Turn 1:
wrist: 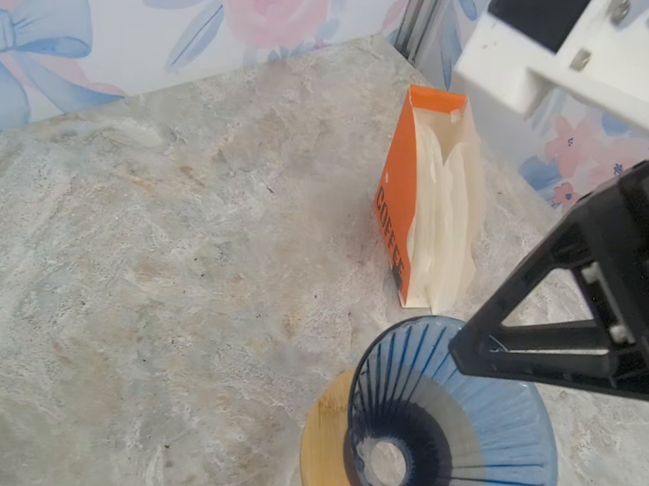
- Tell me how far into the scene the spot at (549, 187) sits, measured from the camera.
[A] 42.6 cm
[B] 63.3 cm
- [B]
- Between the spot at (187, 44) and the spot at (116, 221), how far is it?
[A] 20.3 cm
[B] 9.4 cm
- [A]
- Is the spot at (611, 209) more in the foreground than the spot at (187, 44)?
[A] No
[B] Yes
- [B]
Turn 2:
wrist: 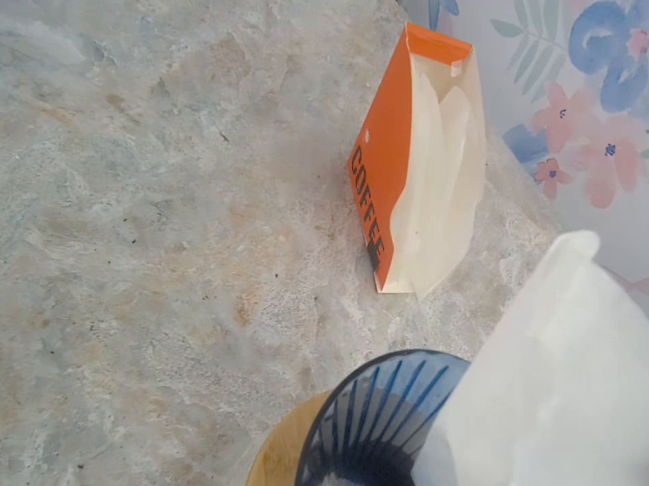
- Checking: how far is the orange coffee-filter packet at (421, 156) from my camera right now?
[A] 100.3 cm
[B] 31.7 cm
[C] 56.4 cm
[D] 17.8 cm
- [B]
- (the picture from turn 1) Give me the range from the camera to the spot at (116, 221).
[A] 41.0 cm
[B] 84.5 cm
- [A]
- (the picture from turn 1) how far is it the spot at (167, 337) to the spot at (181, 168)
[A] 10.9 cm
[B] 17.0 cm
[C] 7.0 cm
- [B]
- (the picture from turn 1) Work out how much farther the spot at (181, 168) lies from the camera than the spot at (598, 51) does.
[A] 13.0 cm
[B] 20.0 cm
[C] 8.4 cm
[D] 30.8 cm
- [D]
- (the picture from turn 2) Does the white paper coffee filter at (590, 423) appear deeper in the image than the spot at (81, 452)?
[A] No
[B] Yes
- [A]
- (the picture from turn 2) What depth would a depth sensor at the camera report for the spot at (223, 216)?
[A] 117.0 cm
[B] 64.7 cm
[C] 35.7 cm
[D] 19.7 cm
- [C]
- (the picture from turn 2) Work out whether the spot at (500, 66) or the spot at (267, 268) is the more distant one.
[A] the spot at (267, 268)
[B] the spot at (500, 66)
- [B]
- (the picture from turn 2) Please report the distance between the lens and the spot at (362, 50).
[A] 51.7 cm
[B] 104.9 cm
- [A]
